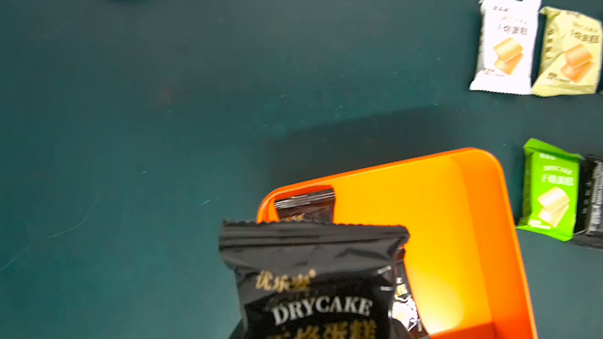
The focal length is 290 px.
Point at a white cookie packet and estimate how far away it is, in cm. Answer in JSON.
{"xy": [508, 16], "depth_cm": 26.0}
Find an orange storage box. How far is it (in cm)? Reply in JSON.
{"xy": [440, 195], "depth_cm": 26.1}
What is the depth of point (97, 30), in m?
0.258
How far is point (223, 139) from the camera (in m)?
0.259
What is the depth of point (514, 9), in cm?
26.1
